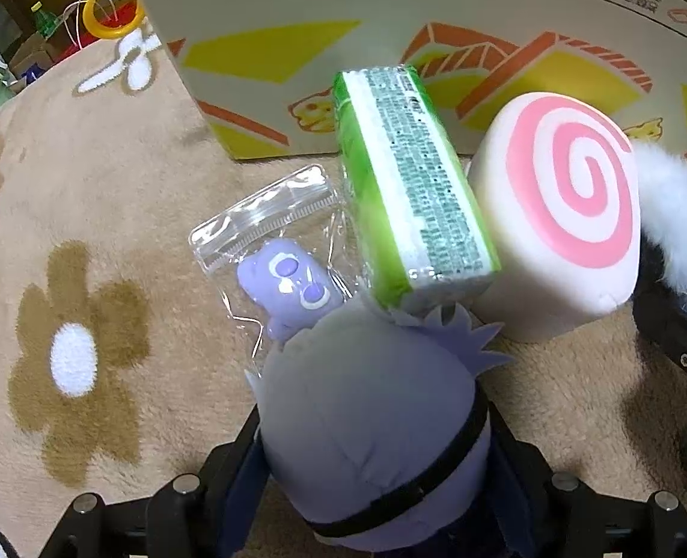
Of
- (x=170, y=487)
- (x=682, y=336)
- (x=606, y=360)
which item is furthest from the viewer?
(x=606, y=360)

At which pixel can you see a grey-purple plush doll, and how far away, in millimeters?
(373,421), 76 millimeters

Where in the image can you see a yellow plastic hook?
(109, 5)

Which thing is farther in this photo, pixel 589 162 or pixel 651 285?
pixel 651 285

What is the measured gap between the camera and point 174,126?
171mm

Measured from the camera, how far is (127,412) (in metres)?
0.126

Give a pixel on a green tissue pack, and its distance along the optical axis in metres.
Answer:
[415,186], 0.083 metres

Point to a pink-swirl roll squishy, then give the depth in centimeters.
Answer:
(560, 210), 8.1 centimeters

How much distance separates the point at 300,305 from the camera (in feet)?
0.410

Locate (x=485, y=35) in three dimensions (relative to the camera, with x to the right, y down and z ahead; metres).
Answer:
(0.040, -0.074, 0.087)

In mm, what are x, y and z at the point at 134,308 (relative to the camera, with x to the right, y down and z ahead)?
(-89, 10, 140)

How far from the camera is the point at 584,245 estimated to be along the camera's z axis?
7.8 cm

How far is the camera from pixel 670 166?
8.9cm

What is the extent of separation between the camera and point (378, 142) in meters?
0.089

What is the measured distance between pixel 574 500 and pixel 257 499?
0.077 m

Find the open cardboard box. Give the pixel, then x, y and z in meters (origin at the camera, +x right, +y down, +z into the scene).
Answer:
(440, 0), at (0.024, -0.077, 0.078)

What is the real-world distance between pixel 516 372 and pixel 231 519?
10.3 centimetres

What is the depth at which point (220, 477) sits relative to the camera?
7.4 centimetres

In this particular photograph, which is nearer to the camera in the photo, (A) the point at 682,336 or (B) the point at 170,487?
(B) the point at 170,487

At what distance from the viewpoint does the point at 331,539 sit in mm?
77

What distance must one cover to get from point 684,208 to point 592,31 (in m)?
0.066

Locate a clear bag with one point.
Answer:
(283, 277)
